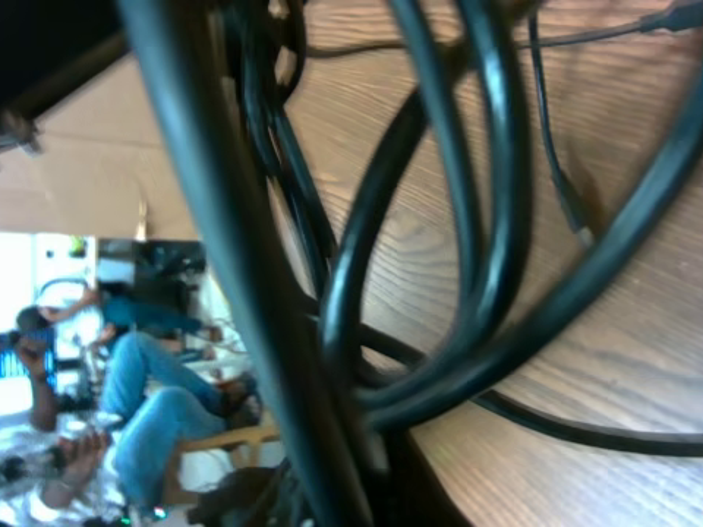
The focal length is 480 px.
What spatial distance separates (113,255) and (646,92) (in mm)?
3734

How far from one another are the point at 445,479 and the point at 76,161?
66.1cm

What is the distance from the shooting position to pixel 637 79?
9.43 inches

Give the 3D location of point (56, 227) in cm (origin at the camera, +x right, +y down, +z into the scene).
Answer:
(-44.1, -5.4, 72.5)

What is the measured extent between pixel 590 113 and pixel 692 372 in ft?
0.478

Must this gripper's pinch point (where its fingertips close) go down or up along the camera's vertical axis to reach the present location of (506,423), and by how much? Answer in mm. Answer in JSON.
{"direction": "down", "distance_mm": 73}

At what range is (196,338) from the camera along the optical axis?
135.81 inches

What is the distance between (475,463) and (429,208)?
191 millimetres

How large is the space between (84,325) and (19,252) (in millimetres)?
653

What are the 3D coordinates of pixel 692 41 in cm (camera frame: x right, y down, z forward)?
(16.3, -10.6, 21.8)

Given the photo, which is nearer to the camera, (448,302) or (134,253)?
(448,302)

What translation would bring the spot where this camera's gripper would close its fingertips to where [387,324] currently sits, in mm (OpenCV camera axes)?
(29, 19, 324)

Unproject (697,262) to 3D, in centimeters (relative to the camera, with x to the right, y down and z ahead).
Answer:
(16.5, 0.0, 21.8)

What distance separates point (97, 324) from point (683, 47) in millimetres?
3620

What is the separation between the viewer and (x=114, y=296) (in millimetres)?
3424

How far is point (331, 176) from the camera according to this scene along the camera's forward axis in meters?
0.495

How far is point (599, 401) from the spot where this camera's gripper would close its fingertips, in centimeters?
21.7

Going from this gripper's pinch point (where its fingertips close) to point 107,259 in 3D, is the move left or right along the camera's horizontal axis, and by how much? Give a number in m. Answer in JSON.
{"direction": "left", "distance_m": 1.745}

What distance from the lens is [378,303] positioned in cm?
42.9

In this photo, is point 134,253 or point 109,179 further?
point 134,253

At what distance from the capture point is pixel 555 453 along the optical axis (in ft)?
0.928

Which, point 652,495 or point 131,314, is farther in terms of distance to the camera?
point 131,314

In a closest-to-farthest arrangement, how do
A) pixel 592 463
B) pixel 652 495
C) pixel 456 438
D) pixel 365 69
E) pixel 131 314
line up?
pixel 652 495 < pixel 592 463 < pixel 456 438 < pixel 365 69 < pixel 131 314

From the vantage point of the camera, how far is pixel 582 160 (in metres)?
0.266

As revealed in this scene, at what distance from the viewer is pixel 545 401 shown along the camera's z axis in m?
0.288

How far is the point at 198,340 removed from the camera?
344.0 centimetres

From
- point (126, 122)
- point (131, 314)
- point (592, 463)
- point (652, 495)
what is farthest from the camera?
point (131, 314)
